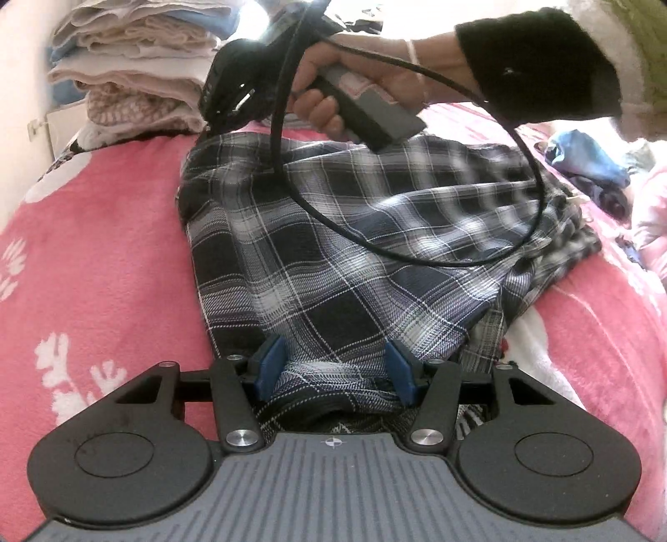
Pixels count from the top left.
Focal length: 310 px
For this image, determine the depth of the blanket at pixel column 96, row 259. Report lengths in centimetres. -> 17.1 cm from the camera.
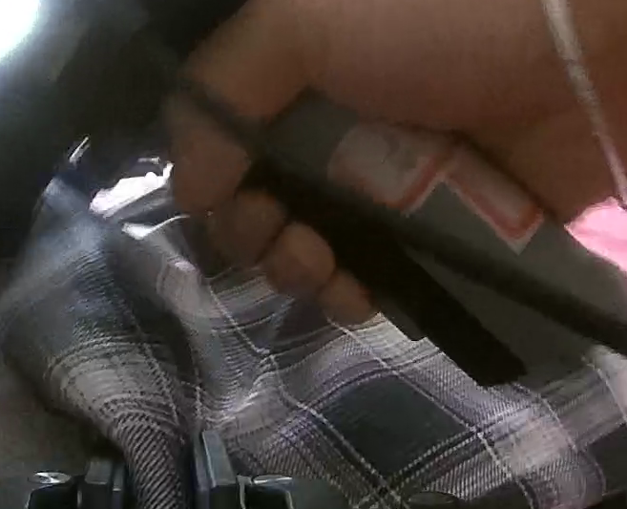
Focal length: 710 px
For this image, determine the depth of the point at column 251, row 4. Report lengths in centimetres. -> 13.0 cm from the camera.
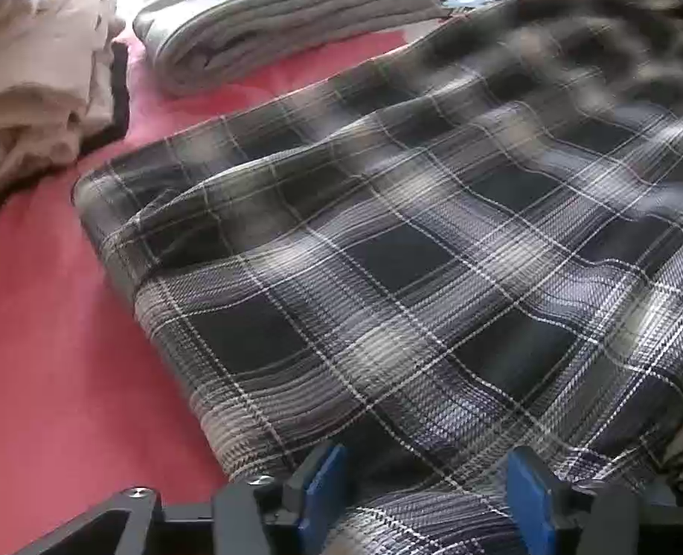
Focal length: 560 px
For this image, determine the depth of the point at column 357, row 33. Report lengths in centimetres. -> 41.9 cm from the camera.
